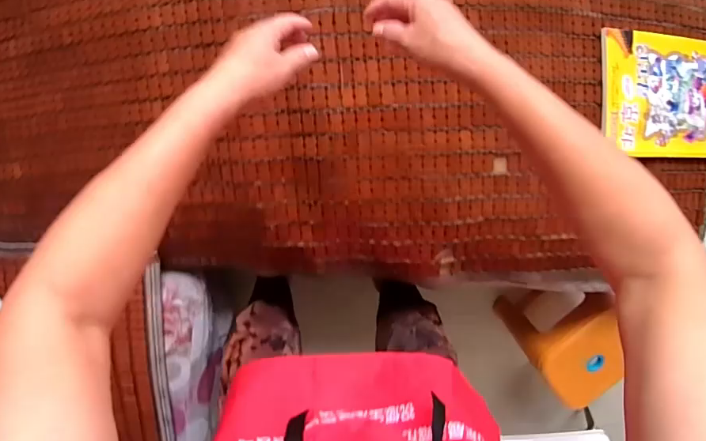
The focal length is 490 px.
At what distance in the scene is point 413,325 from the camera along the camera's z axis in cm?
86.3

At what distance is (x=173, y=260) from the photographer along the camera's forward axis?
78.9cm

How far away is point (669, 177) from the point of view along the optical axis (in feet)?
2.282

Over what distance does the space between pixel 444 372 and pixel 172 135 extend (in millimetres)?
546

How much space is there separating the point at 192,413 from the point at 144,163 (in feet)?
2.404

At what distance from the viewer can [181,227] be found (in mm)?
727

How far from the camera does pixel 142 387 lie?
2.723 ft

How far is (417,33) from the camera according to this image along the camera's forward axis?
0.405 metres

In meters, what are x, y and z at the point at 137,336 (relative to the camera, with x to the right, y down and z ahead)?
(-0.379, 0.212, 0.794)

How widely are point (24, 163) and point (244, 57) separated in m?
0.516

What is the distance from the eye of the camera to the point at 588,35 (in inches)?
24.56

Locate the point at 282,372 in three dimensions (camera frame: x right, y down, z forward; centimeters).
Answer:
(-10.5, 23.9, 73.2)

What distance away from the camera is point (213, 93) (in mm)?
374

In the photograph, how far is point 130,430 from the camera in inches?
33.97

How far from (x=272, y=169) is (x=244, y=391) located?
34.3 cm

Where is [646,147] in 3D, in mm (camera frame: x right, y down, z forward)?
(472, -109, 666)
